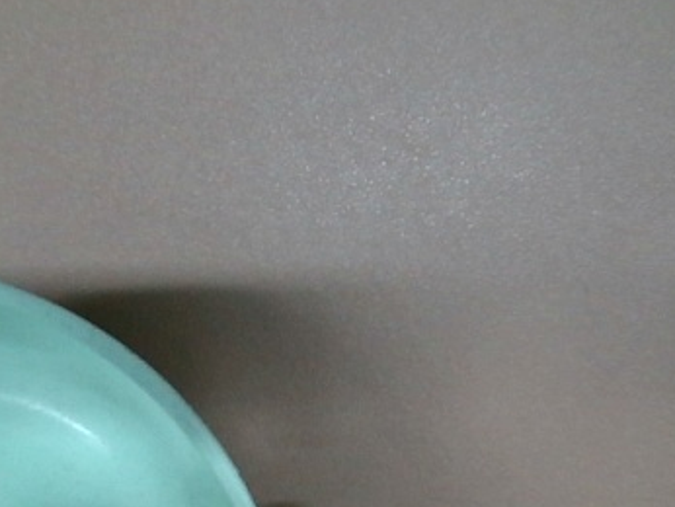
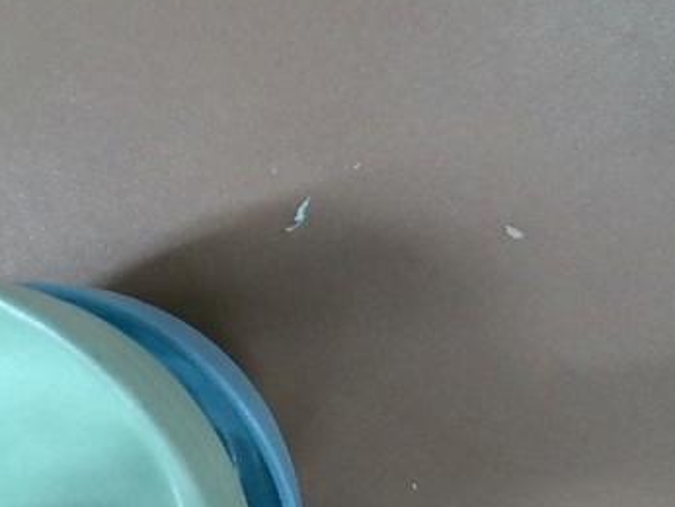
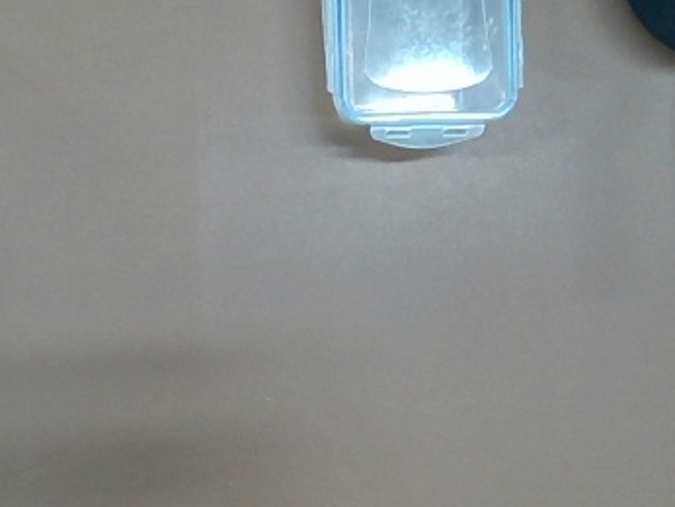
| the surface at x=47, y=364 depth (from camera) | 23.5 inches |
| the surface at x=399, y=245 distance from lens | 24.2 inches |
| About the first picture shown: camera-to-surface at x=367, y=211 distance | 6.7 inches |
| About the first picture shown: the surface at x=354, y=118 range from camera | 6.7 inches |
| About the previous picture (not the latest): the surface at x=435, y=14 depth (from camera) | 7.9 inches |
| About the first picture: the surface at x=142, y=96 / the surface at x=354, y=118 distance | 1.8 inches |
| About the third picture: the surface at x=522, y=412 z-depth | 24.6 inches |
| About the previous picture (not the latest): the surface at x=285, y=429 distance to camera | 8.7 inches |
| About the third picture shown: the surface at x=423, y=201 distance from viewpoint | 24.2 inches |
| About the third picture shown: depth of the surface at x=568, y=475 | 24.7 inches |
